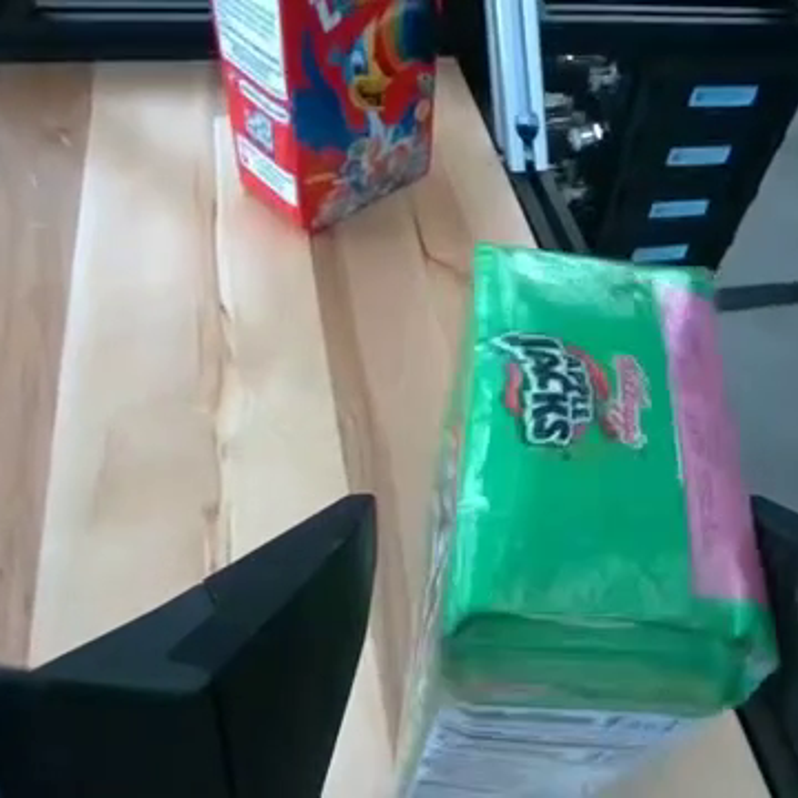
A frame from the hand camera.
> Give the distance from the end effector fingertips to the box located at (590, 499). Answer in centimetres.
About 1.9 centimetres
